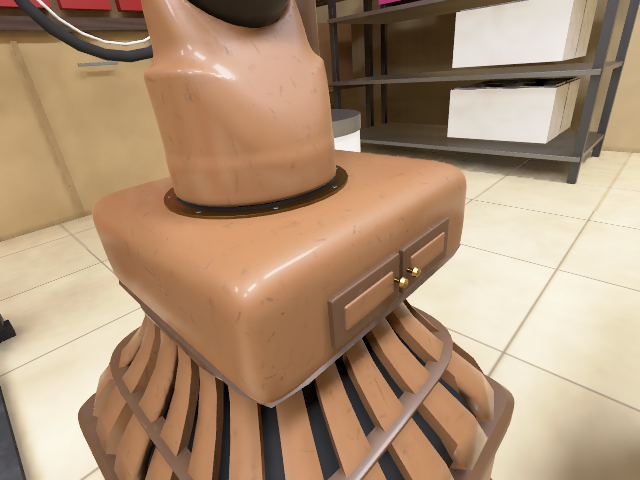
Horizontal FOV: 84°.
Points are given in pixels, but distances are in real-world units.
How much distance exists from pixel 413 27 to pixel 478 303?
337.2 cm

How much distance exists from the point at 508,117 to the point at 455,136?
0.401 meters

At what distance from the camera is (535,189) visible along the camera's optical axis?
2.288 m

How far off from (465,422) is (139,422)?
41.2 centimetres

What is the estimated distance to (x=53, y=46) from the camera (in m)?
2.200

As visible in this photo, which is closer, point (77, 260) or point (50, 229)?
point (77, 260)

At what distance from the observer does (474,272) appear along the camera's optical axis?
1.491 metres

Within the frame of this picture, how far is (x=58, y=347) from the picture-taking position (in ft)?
4.205

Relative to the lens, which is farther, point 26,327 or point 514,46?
point 514,46

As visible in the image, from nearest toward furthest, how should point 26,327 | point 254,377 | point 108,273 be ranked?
point 254,377
point 26,327
point 108,273

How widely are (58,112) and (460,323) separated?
2.668 metres

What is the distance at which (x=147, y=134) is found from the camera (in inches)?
107.09

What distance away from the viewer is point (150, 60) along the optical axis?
260.8 centimetres

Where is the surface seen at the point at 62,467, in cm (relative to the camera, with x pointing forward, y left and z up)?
(87.4, 63.3, -55.9)

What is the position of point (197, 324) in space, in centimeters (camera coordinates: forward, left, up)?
(30.7, 10.6, -7.3)

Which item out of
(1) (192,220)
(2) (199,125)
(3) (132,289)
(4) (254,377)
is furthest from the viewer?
(3) (132,289)

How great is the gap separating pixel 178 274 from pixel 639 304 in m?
1.548

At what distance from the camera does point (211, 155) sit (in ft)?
1.037

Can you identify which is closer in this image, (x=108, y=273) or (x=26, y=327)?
(x=26, y=327)

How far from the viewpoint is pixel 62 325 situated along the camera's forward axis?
1399 mm

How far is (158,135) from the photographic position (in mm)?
2780

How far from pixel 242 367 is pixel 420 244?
220 millimetres

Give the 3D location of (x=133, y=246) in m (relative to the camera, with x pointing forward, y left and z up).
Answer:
(0.361, 0.190, -0.007)
